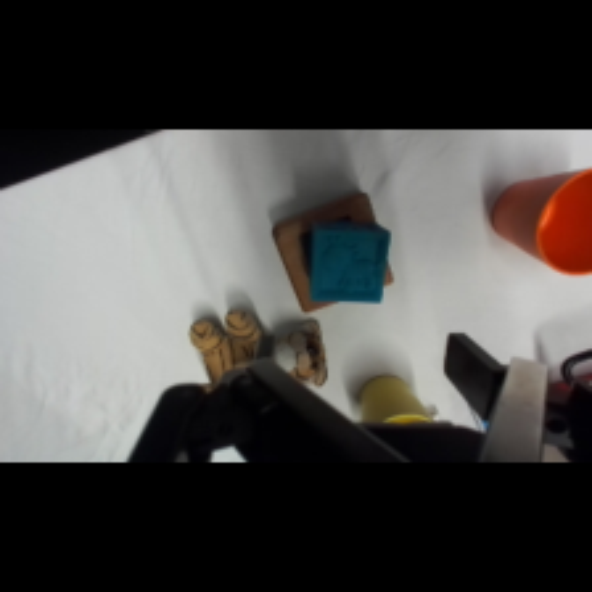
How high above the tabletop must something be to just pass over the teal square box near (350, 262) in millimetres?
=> 78 millimetres
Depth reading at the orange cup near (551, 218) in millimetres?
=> 294 millimetres
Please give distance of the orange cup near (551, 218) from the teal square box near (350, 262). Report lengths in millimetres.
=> 207 millimetres
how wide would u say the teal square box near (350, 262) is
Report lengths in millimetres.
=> 55 millimetres
